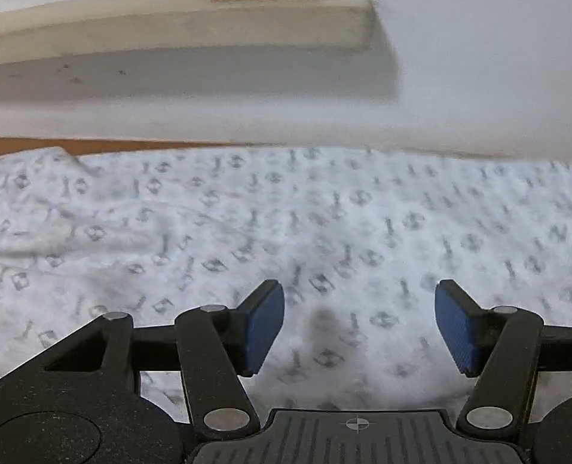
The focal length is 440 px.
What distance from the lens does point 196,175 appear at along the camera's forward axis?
29.3cm

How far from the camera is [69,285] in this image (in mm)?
212

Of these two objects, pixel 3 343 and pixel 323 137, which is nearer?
pixel 3 343

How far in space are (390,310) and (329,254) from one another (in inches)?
1.76

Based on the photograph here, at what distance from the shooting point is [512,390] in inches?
2.47

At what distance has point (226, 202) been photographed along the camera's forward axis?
264 mm

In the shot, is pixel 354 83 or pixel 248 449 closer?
pixel 248 449

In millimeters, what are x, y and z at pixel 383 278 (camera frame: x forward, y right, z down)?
(205, 45, 22)

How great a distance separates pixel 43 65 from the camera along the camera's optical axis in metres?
0.333

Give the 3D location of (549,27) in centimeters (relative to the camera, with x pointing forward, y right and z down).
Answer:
(24.5, 17.8, -14.0)

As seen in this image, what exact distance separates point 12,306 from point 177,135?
0.197m

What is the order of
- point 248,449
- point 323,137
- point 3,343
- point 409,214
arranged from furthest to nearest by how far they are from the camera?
point 323,137, point 409,214, point 3,343, point 248,449

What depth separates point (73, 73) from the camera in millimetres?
332

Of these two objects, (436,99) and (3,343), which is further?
(436,99)

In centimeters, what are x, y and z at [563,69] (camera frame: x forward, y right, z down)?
(26.0, 19.6, -11.5)

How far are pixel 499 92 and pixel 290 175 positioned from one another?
6.31 inches

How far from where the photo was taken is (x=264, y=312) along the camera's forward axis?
112mm

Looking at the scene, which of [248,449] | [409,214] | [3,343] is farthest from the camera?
[409,214]

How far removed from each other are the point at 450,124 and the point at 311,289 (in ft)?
0.594

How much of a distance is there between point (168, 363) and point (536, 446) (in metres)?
0.071

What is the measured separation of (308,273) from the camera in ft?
0.685

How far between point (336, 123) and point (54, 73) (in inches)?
9.79

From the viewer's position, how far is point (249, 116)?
1.080 ft
